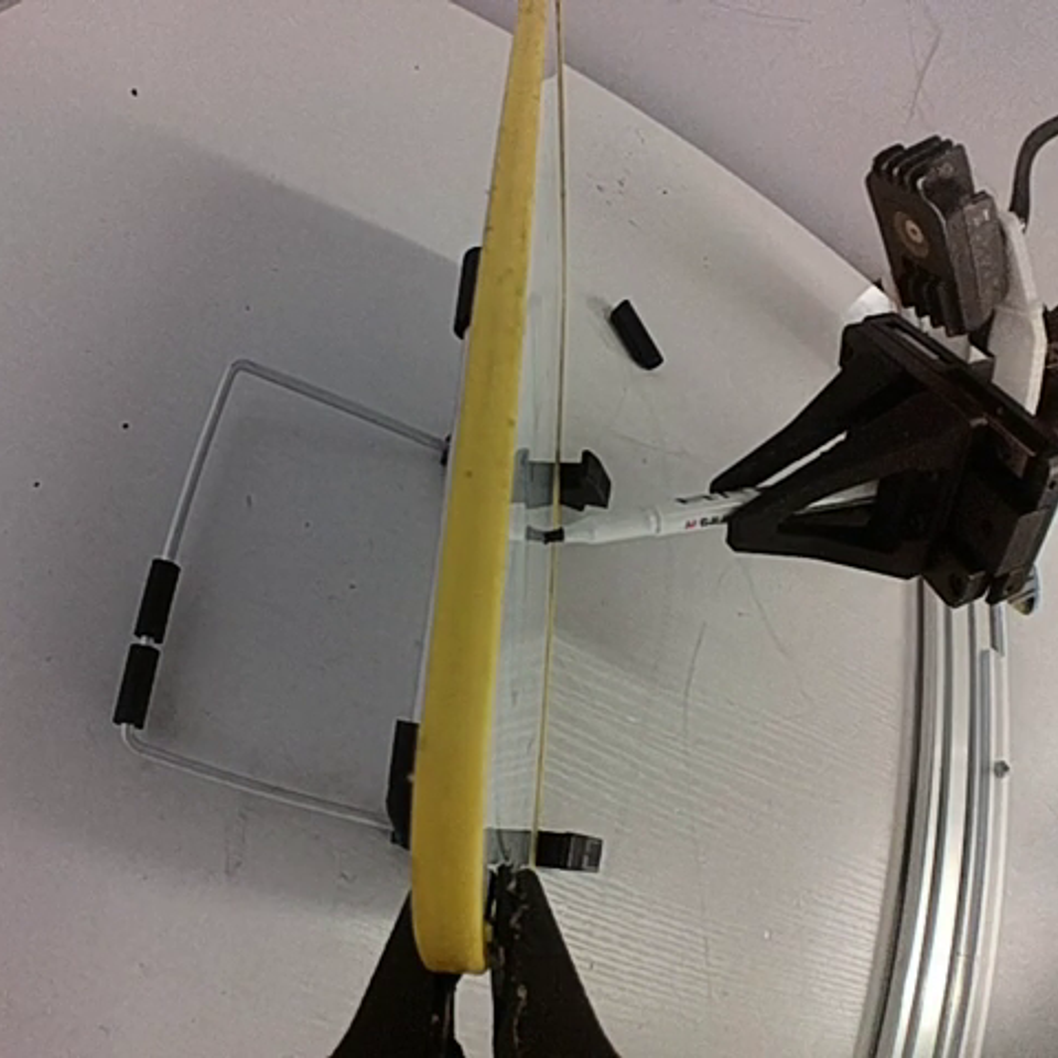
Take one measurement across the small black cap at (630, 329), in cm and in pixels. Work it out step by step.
Real size: about 4.3 cm
Endpoints: (615, 304), (653, 369)
Size in the image = sqrt((653 - 615)^2 + (369 - 304)^2) = 75 px
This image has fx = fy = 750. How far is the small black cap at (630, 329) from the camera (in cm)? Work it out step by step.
Distance = focal length * real size / size in the image = 750 * 4.3 / 75 = 43.0 cm
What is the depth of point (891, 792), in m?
0.350
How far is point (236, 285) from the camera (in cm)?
32.0
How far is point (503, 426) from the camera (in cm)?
7.3
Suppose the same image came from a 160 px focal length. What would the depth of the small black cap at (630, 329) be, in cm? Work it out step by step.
Distance = focal length * real size / size in the image = 160 * 4.3 / 75 = 9.2 cm
